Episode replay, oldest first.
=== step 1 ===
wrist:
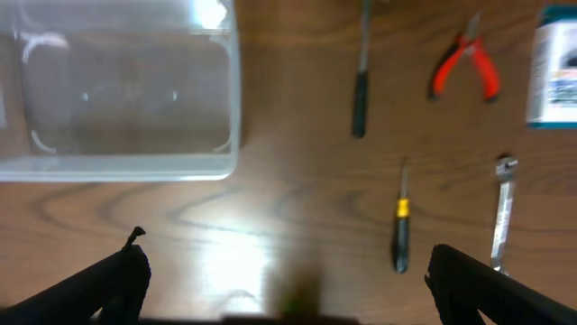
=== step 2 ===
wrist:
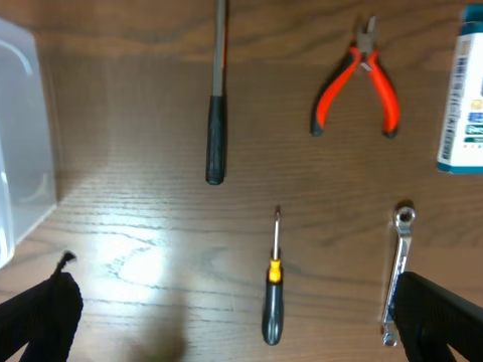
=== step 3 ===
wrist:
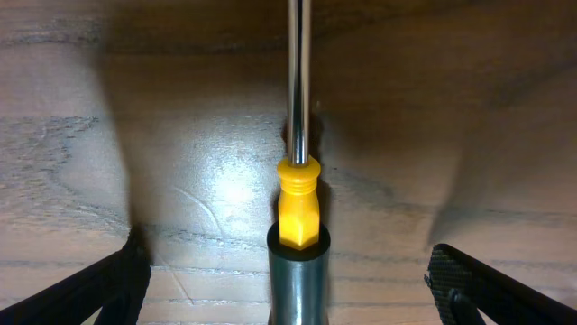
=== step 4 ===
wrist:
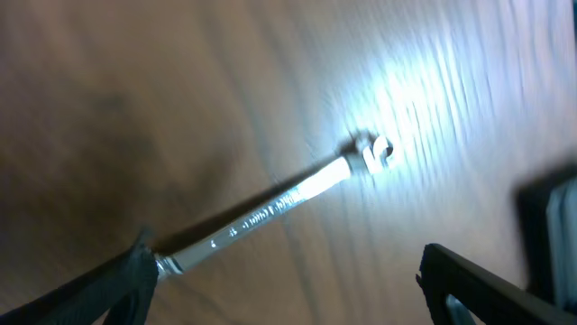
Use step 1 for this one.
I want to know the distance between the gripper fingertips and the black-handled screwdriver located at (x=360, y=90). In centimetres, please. 31.2 centimetres
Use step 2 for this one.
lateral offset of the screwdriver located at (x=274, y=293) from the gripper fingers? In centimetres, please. 4.1 centimetres right
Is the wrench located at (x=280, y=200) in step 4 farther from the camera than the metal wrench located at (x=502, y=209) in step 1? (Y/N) N
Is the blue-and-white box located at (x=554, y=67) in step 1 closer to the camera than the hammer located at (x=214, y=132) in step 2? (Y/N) N
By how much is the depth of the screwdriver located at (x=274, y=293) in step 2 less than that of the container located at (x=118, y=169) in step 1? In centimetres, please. 5.9 centimetres
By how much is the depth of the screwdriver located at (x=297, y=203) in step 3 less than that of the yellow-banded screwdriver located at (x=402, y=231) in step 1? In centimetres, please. 30.9 centimetres
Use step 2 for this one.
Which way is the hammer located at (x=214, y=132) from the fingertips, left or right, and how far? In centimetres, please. 1.8 centimetres left
